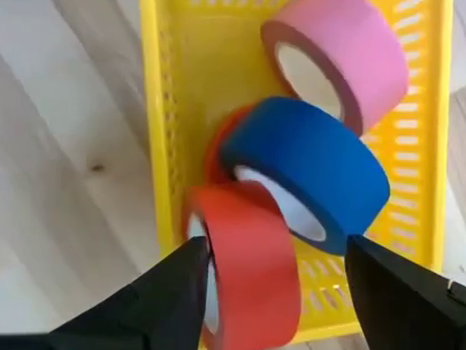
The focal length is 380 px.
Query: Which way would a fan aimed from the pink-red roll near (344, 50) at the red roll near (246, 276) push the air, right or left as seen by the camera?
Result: left
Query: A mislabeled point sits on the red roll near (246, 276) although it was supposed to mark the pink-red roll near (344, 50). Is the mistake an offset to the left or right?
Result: left
